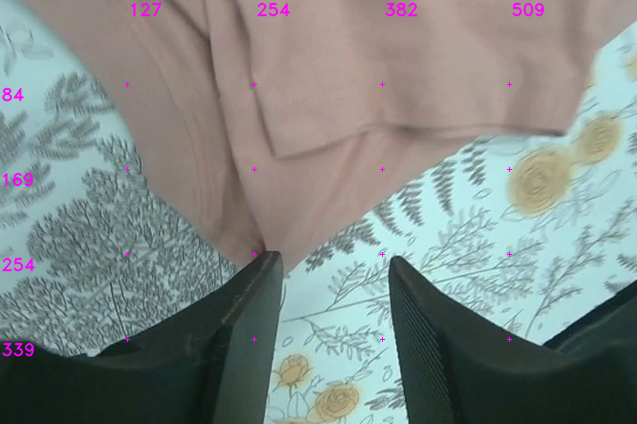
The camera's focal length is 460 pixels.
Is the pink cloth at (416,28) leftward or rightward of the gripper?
right
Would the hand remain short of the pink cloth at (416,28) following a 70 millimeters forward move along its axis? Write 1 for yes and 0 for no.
1
